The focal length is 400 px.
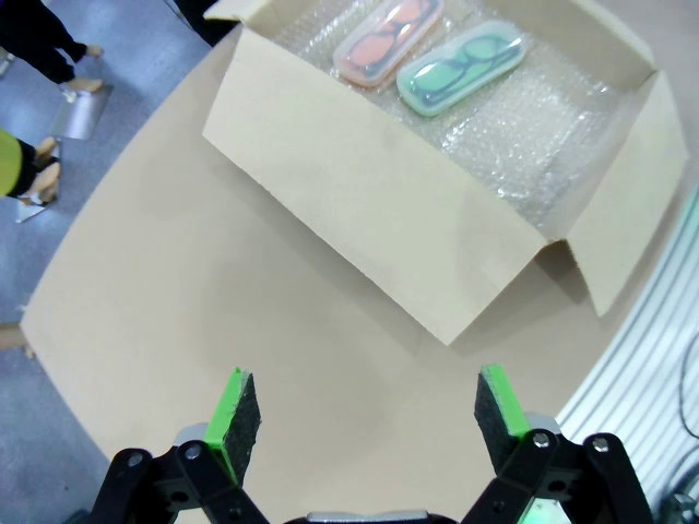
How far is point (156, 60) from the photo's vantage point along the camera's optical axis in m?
1.58

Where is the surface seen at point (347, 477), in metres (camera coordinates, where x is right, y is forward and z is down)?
(-0.001, 0.374, 0.219)

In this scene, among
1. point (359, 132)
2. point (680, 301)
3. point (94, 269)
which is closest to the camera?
point (359, 132)

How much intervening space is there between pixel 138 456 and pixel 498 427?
106mm

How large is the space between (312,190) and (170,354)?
0.24 metres

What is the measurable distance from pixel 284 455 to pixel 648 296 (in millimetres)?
439

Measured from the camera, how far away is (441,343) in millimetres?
381

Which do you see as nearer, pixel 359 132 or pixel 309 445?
pixel 359 132

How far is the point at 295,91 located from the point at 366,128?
0.261 ft

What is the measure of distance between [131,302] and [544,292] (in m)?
0.47

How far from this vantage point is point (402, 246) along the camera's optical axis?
0.34m

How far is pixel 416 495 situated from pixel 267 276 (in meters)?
0.28

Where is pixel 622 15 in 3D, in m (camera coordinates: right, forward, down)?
(0.400, 0.391, -0.369)

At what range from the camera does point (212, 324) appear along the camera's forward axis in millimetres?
410

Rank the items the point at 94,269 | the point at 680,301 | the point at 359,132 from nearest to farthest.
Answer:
the point at 359,132 < the point at 680,301 < the point at 94,269

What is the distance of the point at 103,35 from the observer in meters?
1.68

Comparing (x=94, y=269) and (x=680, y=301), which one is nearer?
(x=680, y=301)

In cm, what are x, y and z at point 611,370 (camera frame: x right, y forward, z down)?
(28.3, 35.3, 11.1)

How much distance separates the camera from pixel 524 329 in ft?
1.22

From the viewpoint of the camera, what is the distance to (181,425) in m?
0.40

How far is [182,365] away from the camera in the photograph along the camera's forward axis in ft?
1.34

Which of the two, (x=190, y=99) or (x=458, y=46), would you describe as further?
(x=190, y=99)

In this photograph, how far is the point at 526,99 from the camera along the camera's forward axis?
0.39 m
